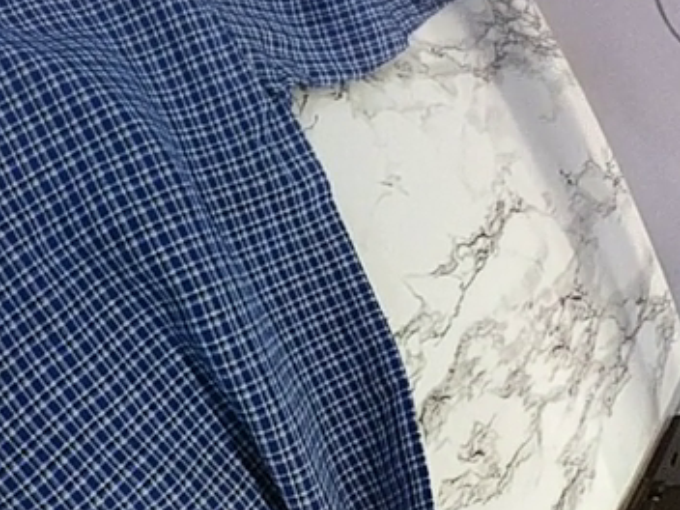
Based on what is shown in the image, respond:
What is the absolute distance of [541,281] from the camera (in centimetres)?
38.0

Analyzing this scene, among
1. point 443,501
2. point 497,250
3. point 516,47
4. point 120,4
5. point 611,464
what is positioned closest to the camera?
point 120,4

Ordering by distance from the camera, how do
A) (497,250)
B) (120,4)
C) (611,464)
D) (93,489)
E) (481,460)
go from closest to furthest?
(93,489) → (120,4) → (481,460) → (497,250) → (611,464)

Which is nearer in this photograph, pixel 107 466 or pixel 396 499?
pixel 107 466

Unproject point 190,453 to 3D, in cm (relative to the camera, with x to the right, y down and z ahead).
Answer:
(-5.2, 7.0, 21.9)

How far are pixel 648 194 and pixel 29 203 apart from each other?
48.9 centimetres

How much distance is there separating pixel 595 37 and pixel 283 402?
1.386ft

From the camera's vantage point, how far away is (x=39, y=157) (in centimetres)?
20.0

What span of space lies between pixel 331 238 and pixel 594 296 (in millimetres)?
236

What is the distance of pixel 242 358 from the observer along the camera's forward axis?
21.4 cm

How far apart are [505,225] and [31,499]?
0.936 feet

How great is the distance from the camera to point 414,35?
0.36 meters

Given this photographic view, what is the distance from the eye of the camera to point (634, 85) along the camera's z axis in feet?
1.61

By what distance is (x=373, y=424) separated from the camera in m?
0.26

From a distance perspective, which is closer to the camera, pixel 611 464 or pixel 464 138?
pixel 464 138

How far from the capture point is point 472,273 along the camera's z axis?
1.115 ft

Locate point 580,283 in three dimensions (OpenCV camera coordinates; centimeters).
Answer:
(15.8, 1.8, 40.8)

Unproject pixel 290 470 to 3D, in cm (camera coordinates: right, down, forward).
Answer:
(-1.6, 7.5, 21.8)

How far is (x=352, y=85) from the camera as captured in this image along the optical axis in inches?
12.47

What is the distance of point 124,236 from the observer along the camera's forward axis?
204 millimetres

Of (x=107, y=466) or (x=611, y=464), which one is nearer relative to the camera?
(x=107, y=466)

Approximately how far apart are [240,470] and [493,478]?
0.15 m

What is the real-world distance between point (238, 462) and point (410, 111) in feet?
0.66
